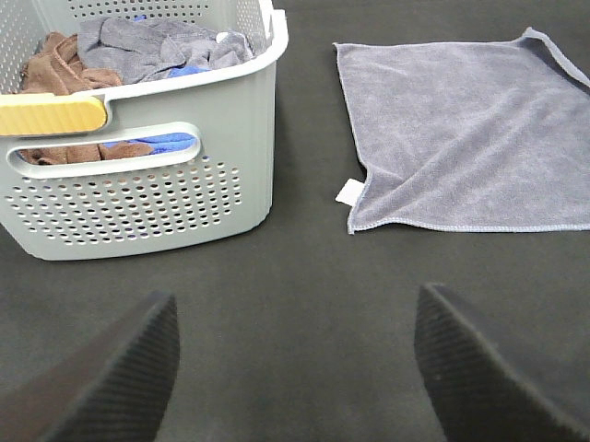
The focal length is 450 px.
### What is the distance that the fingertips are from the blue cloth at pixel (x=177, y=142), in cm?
Around 30.6 cm, I'd say.

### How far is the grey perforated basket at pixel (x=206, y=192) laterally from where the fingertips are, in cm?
6.8 cm to the left, approximately.

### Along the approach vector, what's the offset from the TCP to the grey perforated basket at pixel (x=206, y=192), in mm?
The grey perforated basket at pixel (x=206, y=192): 253 mm.

